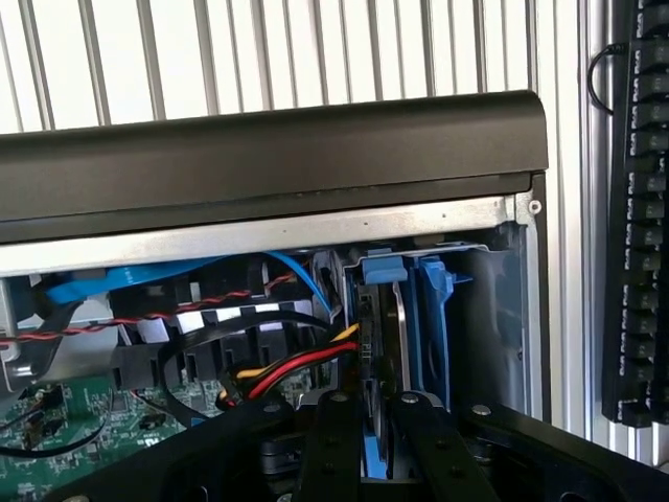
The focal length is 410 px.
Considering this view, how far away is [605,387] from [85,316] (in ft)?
1.277

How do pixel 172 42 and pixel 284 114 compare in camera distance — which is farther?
pixel 172 42

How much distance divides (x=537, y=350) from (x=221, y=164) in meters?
0.136

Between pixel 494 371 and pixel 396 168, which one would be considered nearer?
pixel 396 168

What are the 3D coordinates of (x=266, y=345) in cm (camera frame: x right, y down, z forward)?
(-3.8, 5.0, 22.9)

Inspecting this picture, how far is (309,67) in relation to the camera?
12.04 inches

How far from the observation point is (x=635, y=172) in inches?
11.91

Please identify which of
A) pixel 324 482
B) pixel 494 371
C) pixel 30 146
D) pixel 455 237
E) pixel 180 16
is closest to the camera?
pixel 324 482

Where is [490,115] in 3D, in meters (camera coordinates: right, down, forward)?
(0.055, -0.049, 0.144)

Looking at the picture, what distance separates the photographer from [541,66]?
31.4cm

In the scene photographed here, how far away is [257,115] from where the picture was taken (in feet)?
0.472

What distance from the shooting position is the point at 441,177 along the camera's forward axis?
0.144 meters

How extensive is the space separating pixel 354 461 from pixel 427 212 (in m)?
0.094

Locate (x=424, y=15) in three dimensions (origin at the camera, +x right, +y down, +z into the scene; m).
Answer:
(0.068, -0.180, 0.305)

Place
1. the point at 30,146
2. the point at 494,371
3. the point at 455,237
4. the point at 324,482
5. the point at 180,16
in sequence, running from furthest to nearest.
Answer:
the point at 180,16, the point at 494,371, the point at 455,237, the point at 30,146, the point at 324,482

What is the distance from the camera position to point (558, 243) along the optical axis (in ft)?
1.096

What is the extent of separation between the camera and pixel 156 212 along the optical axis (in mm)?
141

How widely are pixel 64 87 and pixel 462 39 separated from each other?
29.7 cm

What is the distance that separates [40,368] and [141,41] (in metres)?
0.242

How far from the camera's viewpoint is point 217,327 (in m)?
0.222

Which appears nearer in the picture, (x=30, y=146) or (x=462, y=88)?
(x=30, y=146)

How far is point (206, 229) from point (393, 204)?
0.218 ft

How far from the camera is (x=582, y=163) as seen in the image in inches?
12.88
